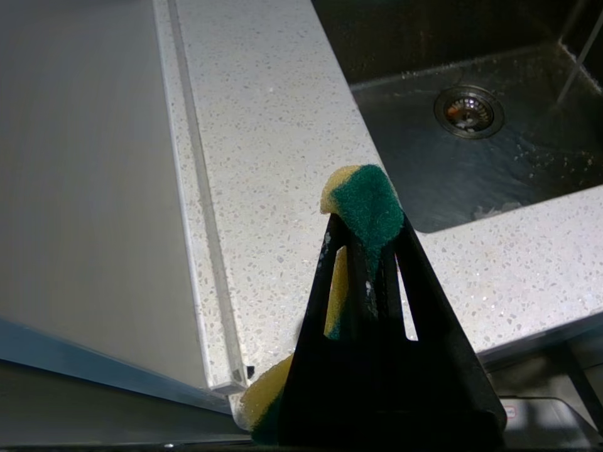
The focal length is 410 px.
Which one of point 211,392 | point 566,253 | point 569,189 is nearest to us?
point 211,392

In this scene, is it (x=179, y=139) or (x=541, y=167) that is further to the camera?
(x=541, y=167)

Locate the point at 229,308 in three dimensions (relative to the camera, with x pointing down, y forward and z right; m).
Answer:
(0.063, 0.313, -0.054)

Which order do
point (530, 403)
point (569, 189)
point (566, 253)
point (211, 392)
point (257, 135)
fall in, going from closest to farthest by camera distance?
point (211, 392)
point (566, 253)
point (257, 135)
point (569, 189)
point (530, 403)

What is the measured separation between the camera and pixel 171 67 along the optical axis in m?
0.381

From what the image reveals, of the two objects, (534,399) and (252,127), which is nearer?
(252,127)

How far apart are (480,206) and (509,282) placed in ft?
1.049

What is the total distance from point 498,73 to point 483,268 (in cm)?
55.4

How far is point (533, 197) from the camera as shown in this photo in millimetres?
607

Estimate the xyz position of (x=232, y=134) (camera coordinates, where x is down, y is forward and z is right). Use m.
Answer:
(-0.089, 0.402, -0.067)

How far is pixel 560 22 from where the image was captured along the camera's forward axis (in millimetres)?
703

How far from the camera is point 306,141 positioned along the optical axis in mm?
395

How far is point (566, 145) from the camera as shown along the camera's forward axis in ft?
2.105

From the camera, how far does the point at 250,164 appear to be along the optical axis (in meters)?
0.385

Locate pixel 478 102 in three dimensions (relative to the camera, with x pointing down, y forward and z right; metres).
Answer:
(-0.220, 0.700, 0.314)

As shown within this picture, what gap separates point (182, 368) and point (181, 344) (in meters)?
0.015

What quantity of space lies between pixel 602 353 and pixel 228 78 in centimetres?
101.4

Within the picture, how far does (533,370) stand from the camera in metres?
1.011

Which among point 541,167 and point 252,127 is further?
point 541,167

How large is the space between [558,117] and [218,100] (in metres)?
0.587

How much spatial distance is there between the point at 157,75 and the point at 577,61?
73.9 centimetres

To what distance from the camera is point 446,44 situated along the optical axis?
0.691 meters

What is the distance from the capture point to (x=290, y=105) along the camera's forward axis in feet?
1.367
